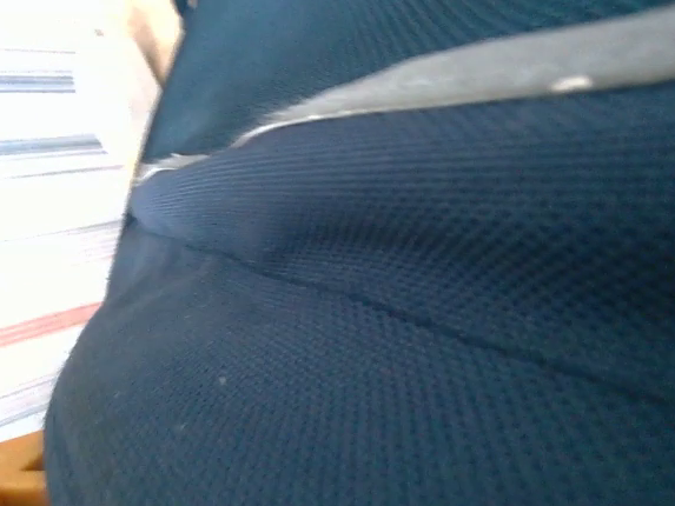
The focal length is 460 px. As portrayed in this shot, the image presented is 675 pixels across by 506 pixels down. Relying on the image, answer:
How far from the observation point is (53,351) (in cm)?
62.8

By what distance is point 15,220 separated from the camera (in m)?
0.56

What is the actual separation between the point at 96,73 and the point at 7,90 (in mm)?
186

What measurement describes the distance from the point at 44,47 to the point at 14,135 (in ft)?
0.35

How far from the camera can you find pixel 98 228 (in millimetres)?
617

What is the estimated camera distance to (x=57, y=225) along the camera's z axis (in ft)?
1.92

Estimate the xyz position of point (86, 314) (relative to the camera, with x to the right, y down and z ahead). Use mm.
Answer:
(-347, 85, 641)

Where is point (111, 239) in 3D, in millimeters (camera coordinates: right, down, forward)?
(-309, -19, 633)

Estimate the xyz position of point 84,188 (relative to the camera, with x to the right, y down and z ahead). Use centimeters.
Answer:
(-32.5, -8.3, 59.2)

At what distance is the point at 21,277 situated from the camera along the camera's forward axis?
1.892 feet

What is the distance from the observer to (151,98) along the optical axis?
0.41 meters

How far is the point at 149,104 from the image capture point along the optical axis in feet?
1.34

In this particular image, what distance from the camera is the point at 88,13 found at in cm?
53.9

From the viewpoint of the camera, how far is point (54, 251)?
59.2cm

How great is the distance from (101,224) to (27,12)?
25.6cm
